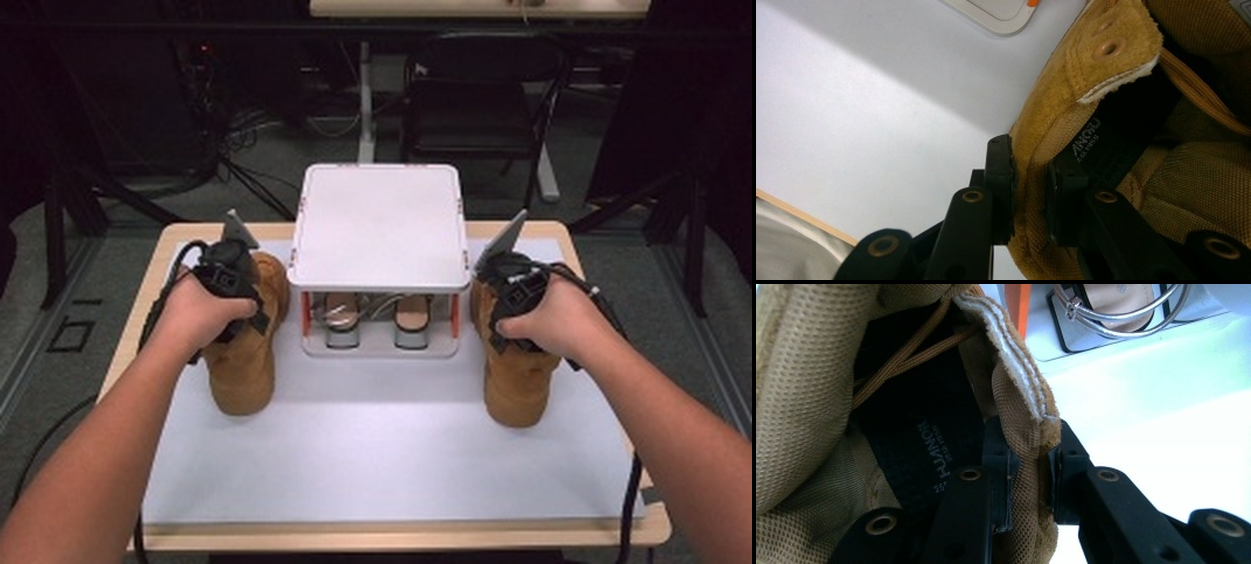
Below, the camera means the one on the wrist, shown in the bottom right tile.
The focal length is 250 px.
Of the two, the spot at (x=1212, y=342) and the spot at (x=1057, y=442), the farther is the spot at (x=1212, y=342).
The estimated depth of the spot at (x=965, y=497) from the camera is 0.06 m.
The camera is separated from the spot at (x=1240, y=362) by 0.27 m.
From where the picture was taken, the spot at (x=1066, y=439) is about 0.09 m away.
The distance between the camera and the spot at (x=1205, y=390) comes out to 0.26 m.
